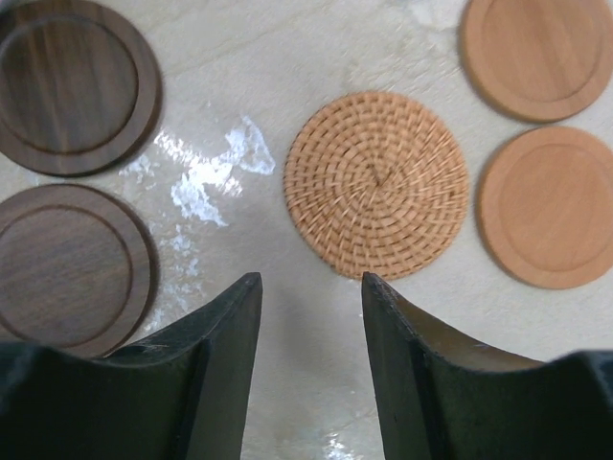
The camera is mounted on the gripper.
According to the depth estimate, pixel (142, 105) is 18.7 cm from the camera.
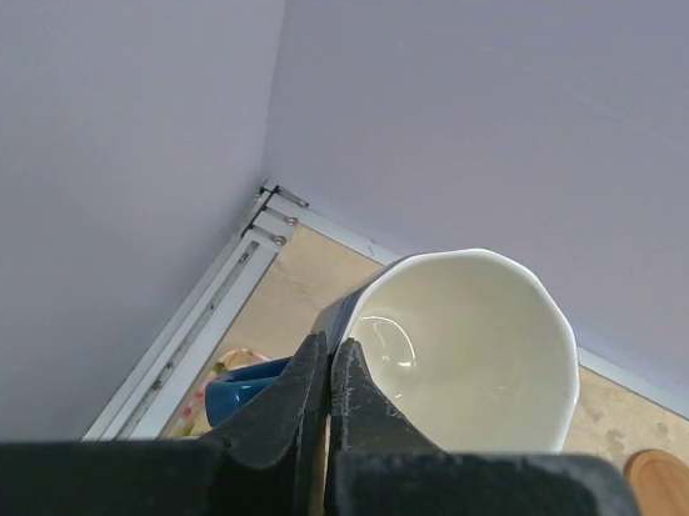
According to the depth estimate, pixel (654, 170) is 36.4 cm from the camera.
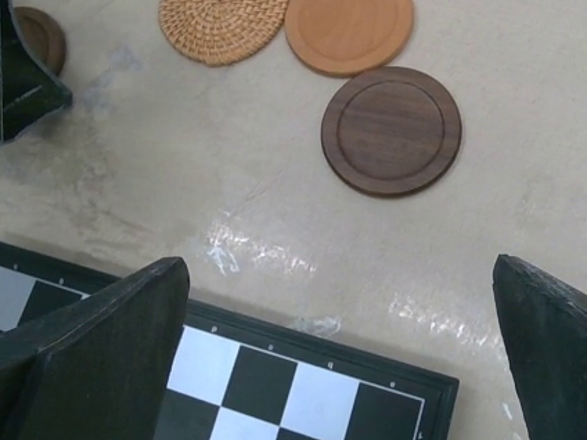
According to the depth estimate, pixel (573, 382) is 9.4 cm from the camera.
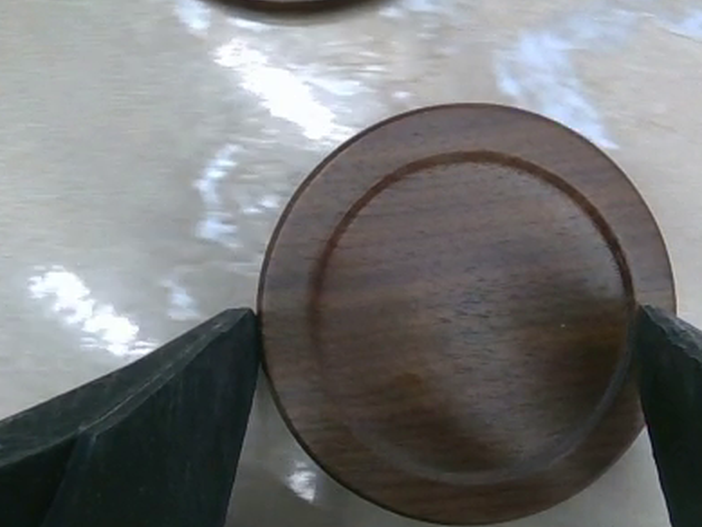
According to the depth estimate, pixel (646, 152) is 15.3 cm from the camera.
